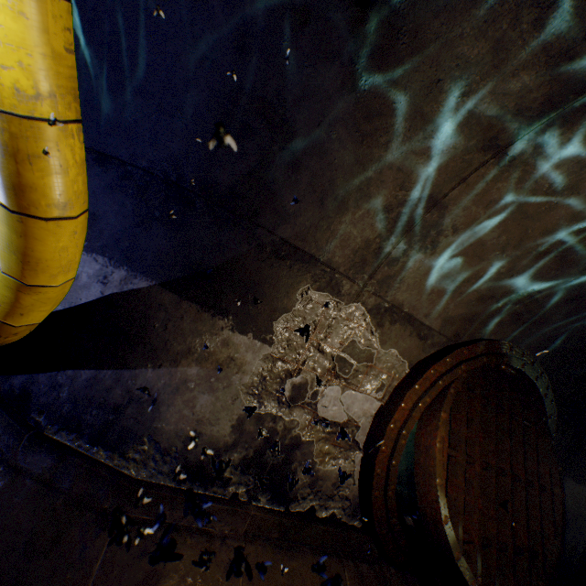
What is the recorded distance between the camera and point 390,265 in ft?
9.87

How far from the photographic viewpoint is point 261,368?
9.48 ft

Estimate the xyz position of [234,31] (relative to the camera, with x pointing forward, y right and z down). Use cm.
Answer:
(210, -42, -187)

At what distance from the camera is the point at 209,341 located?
2.69 m

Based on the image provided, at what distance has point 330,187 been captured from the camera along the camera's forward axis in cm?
257

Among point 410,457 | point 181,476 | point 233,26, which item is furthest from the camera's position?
point 410,457

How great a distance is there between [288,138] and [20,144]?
170 cm

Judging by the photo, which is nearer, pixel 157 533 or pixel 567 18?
pixel 567 18

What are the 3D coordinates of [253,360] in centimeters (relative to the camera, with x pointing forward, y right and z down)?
(285, -39, 66)

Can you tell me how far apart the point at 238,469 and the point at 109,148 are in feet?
11.2

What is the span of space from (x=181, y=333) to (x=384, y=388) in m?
2.32

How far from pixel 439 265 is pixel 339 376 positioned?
1.59 m

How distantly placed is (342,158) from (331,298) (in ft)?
4.28

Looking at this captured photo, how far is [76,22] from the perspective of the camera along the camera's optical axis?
274cm

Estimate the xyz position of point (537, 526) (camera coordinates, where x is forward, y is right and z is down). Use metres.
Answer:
(3.50, 2.93, 2.79)

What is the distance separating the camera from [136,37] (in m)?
2.41

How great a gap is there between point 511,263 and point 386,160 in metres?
1.80

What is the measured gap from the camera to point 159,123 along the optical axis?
2.59m

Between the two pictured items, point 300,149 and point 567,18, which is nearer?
point 567,18

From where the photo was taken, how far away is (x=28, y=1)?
1.19m

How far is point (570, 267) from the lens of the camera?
9.93 feet

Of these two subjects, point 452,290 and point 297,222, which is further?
point 452,290

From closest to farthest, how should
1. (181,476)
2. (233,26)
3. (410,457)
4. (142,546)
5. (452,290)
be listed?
(181,476)
(233,26)
(142,546)
(452,290)
(410,457)
